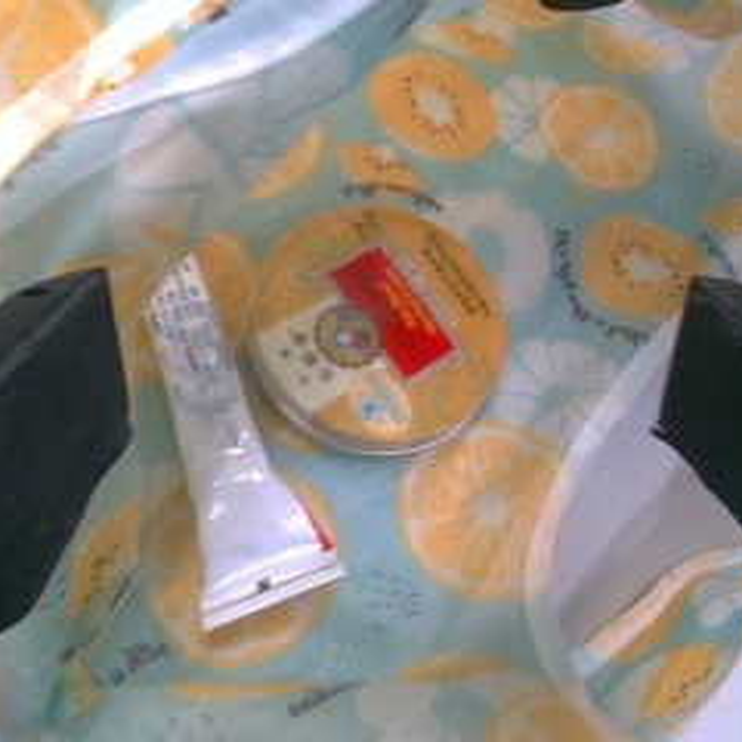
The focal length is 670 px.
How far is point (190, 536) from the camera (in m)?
0.171
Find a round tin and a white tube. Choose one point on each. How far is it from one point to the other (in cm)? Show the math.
Round tin: pixel (381, 329), depth ≈ 17.9 cm
White tube: pixel (227, 465), depth ≈ 16.5 cm
Offset across the image ≈ 5.2 cm
Depth offset = 17.9 − 16.5 = 1.4 cm
Distance = √(offset across the image² + depth offset²) = √(5.2² + 1.4²) = 5.4 cm
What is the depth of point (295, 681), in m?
0.163
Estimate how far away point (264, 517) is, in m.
0.164
